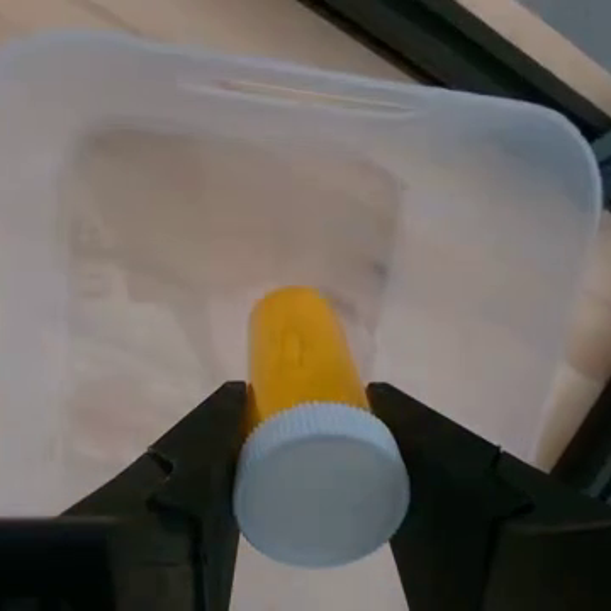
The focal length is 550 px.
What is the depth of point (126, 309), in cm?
19.5
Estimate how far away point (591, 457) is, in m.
0.240
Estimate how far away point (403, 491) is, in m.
0.078
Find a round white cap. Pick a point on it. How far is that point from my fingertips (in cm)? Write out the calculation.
Where the fingertips would meet: pixel (313, 402), depth ≈ 10.9 cm
Round white cap: pixel (323, 476), depth ≈ 7.6 cm
Forward = object depth - fingertip depth = 7.6 - 10.9 = -3.3 cm
Right of the fingertips ≈ -0.2 cm
Down from the fingertips ≈ 0.5 cm
Total distance = sqrt(forward^2 + right^2 + down^2) = sqrt((-3.3)^2 + (-0.2)^2 + 0.5^2) = 3.3 cm
